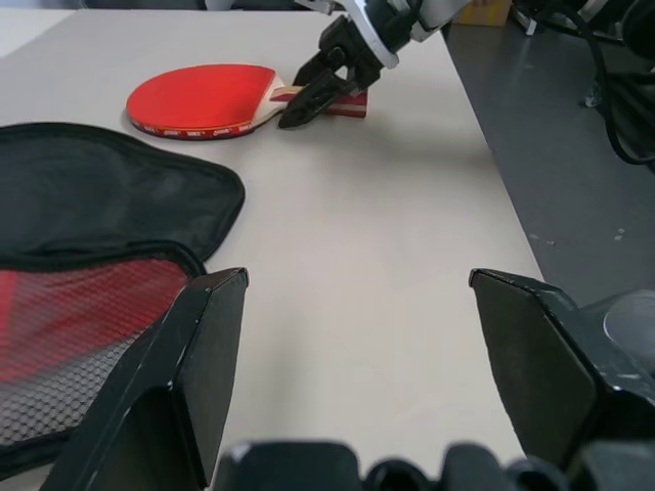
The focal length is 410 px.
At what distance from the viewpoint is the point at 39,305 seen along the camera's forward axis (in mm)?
241

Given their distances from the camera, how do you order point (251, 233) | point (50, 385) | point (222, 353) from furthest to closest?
point (251, 233) > point (50, 385) > point (222, 353)

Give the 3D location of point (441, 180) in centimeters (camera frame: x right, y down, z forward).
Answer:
(9.5, -5.5, 33.8)

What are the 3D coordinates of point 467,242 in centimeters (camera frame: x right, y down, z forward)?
(9.9, -0.3, 28.8)

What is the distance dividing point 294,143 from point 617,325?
0.999 ft

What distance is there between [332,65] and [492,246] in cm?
20.8

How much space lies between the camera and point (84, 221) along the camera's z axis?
294 mm

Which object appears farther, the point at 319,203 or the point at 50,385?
the point at 319,203

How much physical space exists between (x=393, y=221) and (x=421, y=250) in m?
0.034

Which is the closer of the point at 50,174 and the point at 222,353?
the point at 222,353

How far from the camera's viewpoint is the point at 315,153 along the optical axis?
36.7cm

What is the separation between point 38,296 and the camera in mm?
246

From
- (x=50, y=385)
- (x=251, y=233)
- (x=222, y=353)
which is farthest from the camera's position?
(x=251, y=233)

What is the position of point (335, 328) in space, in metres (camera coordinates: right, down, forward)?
(0.004, 0.049, 0.238)

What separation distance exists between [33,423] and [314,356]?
142 mm

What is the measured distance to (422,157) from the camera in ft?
1.185

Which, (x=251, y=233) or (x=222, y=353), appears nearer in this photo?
(x=222, y=353)

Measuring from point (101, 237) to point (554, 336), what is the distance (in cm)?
29.0

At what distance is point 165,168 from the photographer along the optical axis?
0.344 meters

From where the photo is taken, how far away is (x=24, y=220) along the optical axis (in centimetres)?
29.4

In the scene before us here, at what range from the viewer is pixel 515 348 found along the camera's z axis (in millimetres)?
82

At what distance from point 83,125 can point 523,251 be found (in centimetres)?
40.9

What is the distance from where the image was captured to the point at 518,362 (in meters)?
0.081
